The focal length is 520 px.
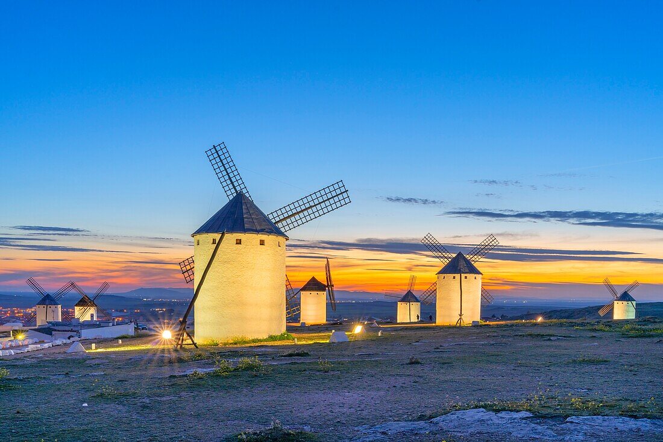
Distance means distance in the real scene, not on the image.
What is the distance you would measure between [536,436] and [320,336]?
27.2m

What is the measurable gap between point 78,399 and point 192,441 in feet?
17.0

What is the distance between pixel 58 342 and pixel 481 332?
101 ft

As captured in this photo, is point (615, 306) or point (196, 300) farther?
point (615, 306)

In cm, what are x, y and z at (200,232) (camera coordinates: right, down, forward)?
(-720, 63, 2831)

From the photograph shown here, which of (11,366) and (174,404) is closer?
(174,404)

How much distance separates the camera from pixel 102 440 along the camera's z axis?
8414mm

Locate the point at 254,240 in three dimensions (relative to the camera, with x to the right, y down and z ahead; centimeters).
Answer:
(-416, 108, 2791)

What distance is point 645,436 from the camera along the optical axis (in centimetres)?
752

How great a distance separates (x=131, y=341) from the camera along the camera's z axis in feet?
111

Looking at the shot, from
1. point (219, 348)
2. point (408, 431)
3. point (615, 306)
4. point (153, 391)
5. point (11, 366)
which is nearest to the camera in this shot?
point (408, 431)

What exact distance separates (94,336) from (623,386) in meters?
47.6

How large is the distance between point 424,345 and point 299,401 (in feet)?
49.5

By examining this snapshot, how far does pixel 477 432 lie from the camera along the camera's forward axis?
8.05 m

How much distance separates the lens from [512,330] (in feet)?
112

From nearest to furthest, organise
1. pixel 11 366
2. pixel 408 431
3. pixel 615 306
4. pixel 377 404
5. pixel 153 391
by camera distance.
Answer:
pixel 408 431 < pixel 377 404 < pixel 153 391 < pixel 11 366 < pixel 615 306

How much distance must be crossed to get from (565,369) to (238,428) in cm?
1048

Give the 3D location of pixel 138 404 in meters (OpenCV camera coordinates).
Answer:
(-4.21, 4.01, 11.24)

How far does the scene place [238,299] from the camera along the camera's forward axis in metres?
27.5

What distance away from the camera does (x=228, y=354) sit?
2136 cm

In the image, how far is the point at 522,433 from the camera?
7848 millimetres

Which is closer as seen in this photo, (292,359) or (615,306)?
(292,359)

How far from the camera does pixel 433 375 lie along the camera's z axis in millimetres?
14586
